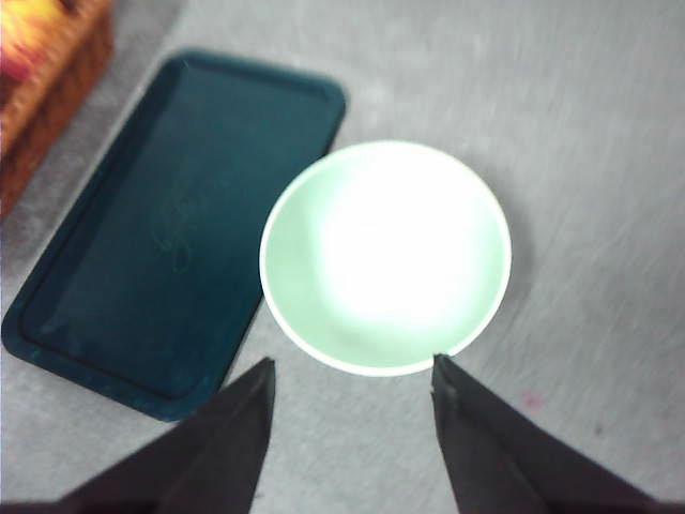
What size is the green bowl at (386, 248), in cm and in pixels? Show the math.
Actual size ≈ 13.6 cm
Edges: (260, 258), (510, 258)
Size in the image = 510 - 260 = 250 px
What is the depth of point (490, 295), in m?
0.257
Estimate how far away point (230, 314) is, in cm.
31.5
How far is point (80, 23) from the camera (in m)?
0.348
